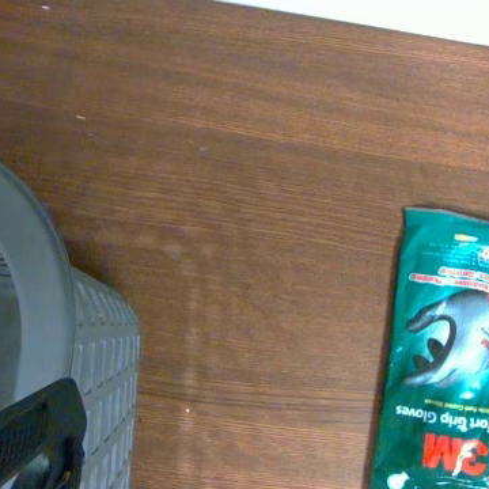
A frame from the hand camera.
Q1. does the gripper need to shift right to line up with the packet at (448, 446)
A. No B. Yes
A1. B.

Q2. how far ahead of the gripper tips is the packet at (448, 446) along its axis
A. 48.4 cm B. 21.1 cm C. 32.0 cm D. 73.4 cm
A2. B.

